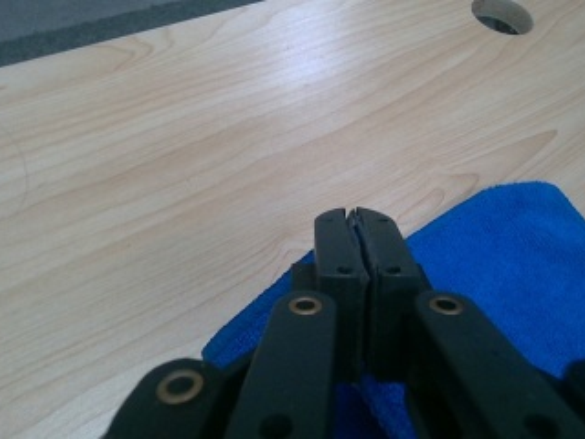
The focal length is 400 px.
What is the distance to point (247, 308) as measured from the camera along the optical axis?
0.16m

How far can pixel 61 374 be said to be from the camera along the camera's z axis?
0.492 feet

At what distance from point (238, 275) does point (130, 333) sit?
48mm

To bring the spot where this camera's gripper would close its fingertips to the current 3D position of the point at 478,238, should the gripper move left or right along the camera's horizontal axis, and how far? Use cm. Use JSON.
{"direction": "right", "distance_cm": 7.6}

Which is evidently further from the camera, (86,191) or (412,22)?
(412,22)

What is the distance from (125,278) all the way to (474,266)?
157 millimetres

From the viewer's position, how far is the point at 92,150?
0.20 meters

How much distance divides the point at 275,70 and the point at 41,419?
0.21m

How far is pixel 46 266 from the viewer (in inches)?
6.72

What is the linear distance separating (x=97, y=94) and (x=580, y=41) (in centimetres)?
34.0

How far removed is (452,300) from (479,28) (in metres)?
0.29

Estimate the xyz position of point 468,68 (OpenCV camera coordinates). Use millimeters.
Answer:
(119, -102, 262)

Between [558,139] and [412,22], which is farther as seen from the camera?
[412,22]

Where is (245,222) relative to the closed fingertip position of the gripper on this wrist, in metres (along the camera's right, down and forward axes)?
(-0.036, -0.006, 0.076)

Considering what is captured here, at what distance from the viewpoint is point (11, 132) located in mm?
205

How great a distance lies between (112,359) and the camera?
154 millimetres

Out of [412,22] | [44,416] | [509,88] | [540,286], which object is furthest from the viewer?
[412,22]

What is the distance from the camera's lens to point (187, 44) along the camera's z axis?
9.82 inches

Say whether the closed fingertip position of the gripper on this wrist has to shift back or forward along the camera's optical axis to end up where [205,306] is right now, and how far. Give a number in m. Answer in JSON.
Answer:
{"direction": "forward", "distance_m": 0.054}

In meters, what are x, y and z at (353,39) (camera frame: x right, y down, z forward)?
(0.042, -0.122, 0.267)

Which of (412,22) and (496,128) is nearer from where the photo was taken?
(496,128)

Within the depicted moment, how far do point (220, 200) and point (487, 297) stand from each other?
132mm

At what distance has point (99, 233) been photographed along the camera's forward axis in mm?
180

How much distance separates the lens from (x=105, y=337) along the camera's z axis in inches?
6.22

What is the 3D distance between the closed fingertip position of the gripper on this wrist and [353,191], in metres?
0.09

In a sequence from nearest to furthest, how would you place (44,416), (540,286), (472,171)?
1. (44,416)
2. (540,286)
3. (472,171)

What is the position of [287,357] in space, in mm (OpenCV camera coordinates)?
(-1, 21, 59)
